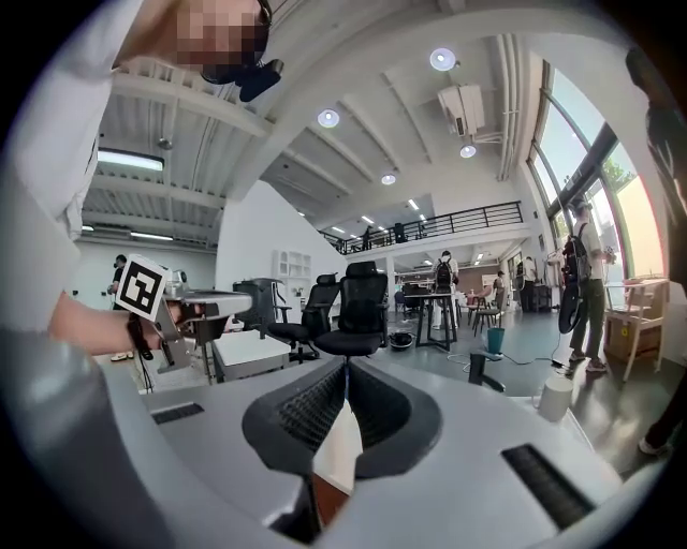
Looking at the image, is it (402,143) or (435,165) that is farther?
(435,165)

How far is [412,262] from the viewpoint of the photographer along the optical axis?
745.0cm

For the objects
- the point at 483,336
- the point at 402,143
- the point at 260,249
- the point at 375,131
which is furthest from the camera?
the point at 402,143

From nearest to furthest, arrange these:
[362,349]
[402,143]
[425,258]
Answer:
[362,349] < [402,143] < [425,258]

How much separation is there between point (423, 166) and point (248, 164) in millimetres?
7053

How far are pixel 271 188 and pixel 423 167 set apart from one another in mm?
6187

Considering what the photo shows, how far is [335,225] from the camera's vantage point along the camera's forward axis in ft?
28.790

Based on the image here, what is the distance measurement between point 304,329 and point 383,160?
23.802 feet

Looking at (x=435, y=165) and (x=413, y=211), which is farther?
(x=413, y=211)

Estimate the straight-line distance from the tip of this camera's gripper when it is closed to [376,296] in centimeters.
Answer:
151.0

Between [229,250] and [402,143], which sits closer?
[229,250]

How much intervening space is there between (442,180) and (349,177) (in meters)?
4.120

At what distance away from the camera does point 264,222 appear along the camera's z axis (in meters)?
3.427

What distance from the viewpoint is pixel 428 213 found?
7816 mm

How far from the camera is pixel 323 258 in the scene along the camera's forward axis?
4.883m

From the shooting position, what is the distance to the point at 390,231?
7140mm

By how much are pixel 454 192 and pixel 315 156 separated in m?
5.683

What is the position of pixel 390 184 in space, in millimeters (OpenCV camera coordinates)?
(1923, -4230, 6866)

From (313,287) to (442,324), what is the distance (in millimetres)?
3021

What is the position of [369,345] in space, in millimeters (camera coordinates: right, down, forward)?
(153, 521, 1128)

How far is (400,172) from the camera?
20.446ft

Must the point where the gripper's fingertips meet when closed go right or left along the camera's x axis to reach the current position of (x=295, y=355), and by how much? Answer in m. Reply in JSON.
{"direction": "left", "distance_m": 0.589}

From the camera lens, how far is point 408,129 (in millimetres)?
4285

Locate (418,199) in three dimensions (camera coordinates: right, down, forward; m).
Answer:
(3.246, -3.547, 6.867)

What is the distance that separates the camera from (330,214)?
8771 mm

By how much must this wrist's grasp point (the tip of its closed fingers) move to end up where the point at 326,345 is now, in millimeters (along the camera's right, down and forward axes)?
(-169, 509, 1109)

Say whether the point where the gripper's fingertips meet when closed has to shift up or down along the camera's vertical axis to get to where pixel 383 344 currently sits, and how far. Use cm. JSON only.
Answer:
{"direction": "down", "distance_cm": 53.8}
